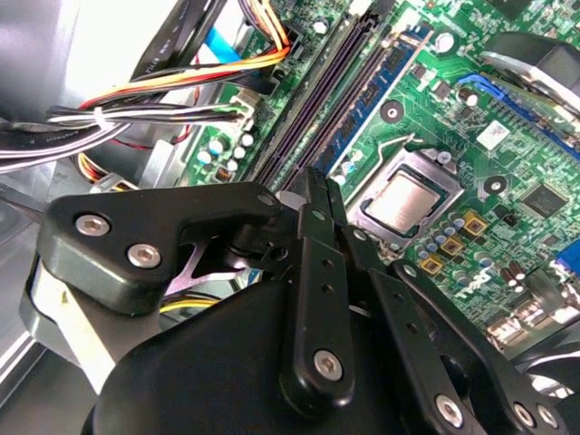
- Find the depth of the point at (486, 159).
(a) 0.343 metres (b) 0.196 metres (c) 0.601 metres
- b
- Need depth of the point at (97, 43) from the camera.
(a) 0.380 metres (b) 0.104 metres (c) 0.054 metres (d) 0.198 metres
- d
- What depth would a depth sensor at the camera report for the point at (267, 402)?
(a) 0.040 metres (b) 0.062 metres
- b
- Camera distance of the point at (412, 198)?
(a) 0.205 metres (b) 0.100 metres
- a
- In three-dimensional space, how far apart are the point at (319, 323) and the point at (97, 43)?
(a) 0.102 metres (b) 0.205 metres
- b
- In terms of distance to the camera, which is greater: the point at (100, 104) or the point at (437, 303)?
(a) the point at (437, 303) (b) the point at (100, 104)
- b
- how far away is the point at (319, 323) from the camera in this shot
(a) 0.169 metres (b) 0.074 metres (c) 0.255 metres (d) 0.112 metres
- b
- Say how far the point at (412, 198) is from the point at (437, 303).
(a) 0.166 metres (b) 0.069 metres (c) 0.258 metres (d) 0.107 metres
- d
